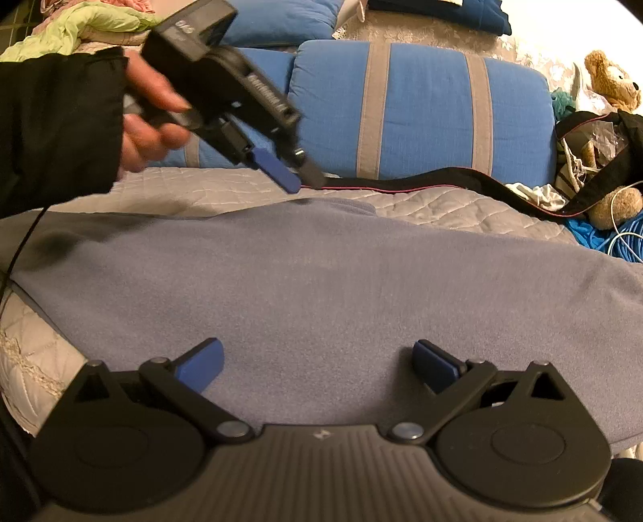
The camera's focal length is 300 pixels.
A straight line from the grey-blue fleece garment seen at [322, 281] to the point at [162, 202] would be 32 centimetres long.
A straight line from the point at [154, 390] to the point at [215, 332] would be 7 centimetres long.
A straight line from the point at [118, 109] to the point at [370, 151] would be 46 centimetres long.
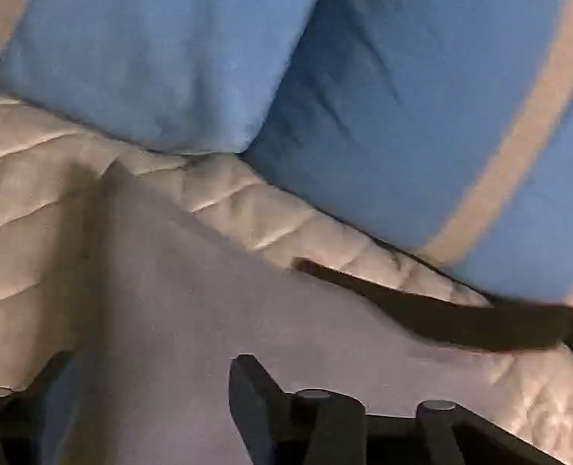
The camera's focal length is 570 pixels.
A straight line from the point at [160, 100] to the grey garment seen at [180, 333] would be 16 centimetres long.
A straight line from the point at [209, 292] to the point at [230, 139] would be 14 centimetres long.
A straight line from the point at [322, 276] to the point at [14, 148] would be 21 centimetres long.
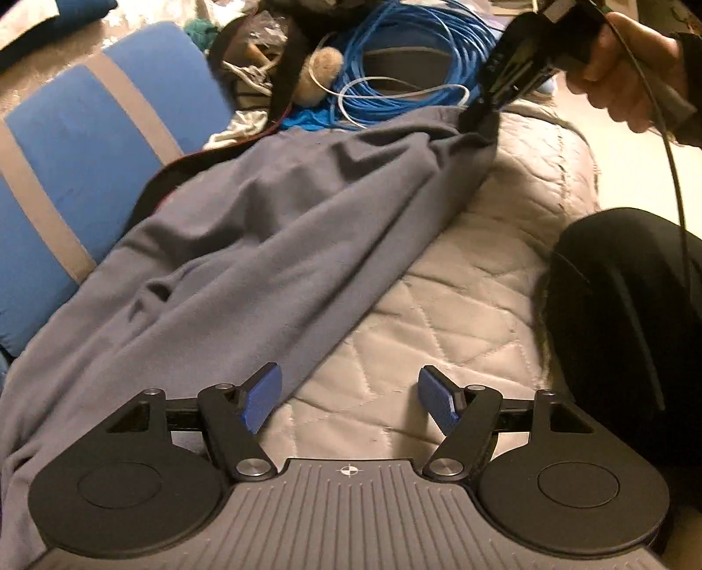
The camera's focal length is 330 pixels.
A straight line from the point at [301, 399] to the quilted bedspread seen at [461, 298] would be 11 centimetres long.
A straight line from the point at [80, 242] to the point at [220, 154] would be 26 centimetres long.
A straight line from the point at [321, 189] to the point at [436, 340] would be 16 centimetres long.
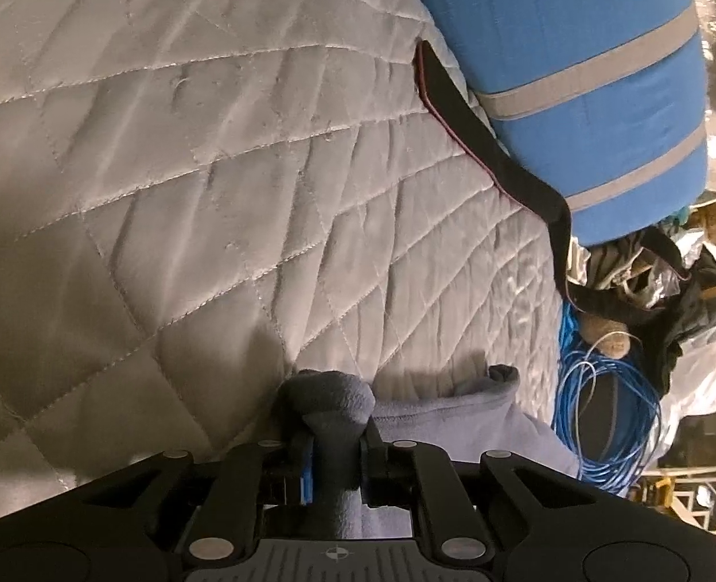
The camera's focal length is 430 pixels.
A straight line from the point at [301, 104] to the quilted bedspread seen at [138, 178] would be 9 centimetres long.
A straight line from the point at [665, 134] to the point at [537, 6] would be 29 centimetres long.
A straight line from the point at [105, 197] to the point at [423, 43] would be 29 centimetres long.
